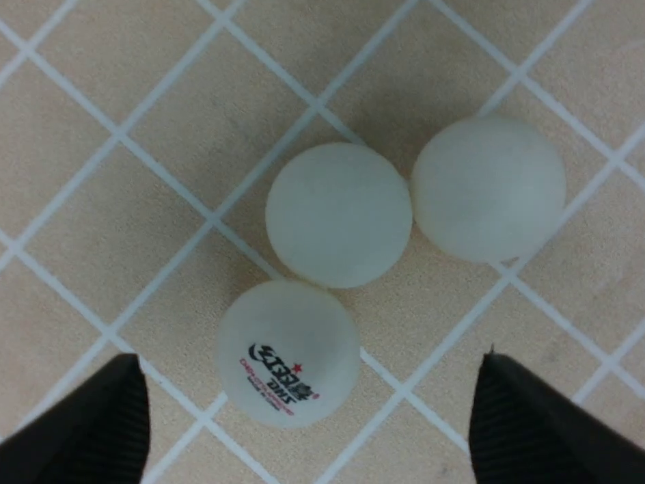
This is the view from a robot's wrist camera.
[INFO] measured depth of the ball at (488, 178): 15.1 centimeters
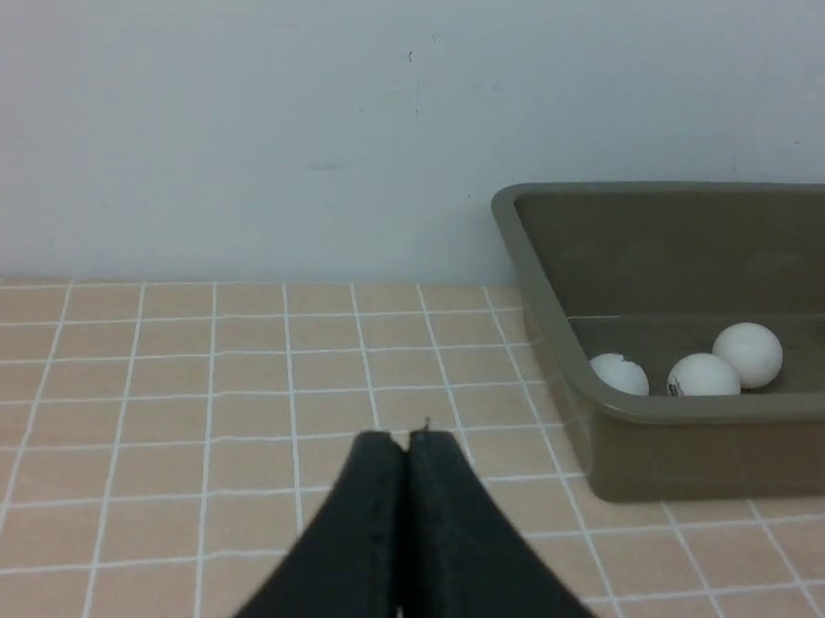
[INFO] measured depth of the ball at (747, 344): 51.7 centimeters
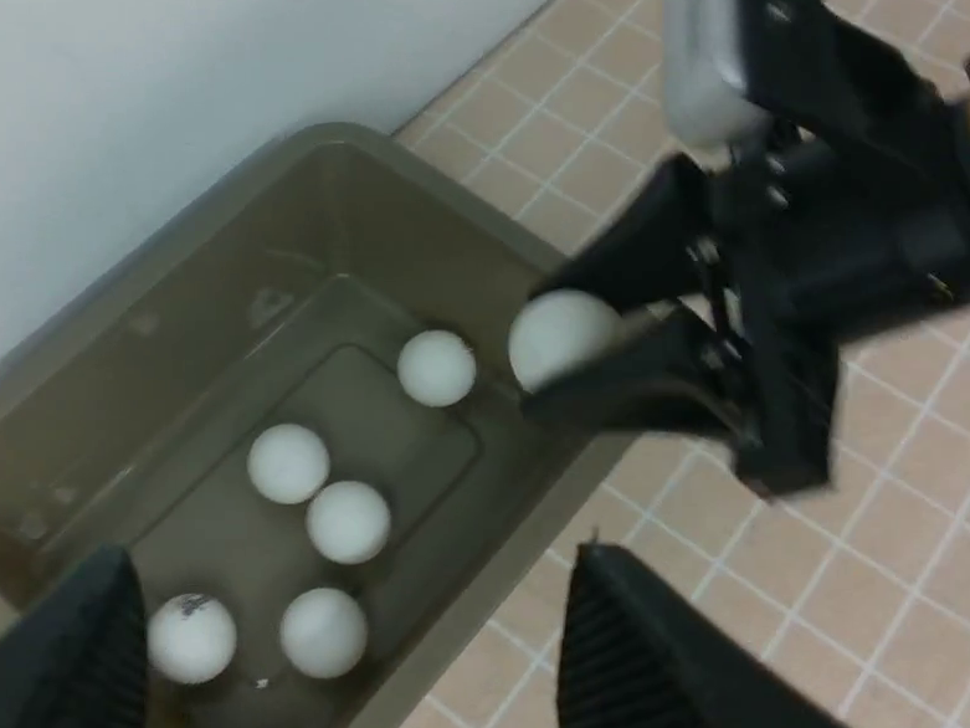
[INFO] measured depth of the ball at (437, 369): 56.3 centimeters
